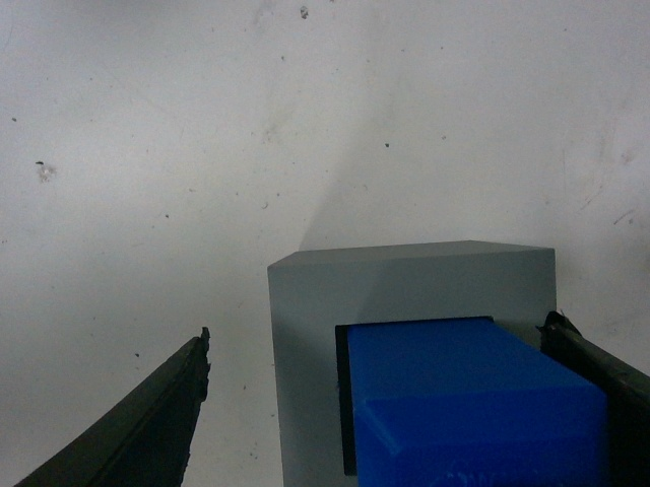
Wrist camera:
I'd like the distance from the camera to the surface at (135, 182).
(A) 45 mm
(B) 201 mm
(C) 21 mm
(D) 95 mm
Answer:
(B)
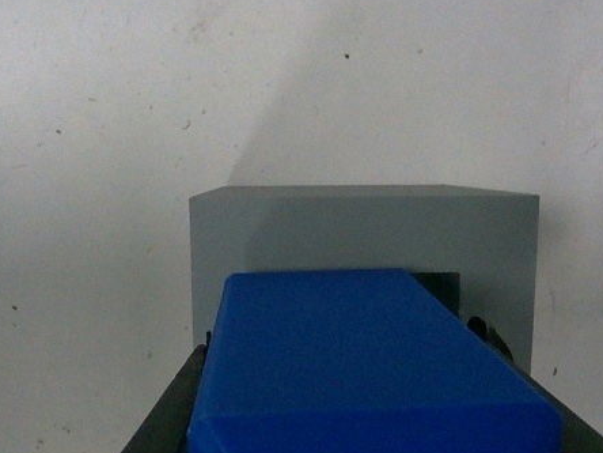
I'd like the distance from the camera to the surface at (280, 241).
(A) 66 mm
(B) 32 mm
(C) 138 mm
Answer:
(C)
